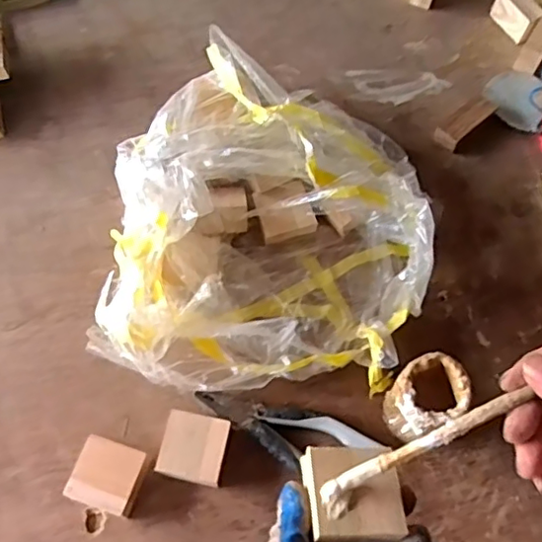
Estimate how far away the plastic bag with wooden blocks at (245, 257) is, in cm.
64.5
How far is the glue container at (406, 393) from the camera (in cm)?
57.7
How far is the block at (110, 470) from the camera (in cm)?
57.6
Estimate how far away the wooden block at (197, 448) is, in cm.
58.8
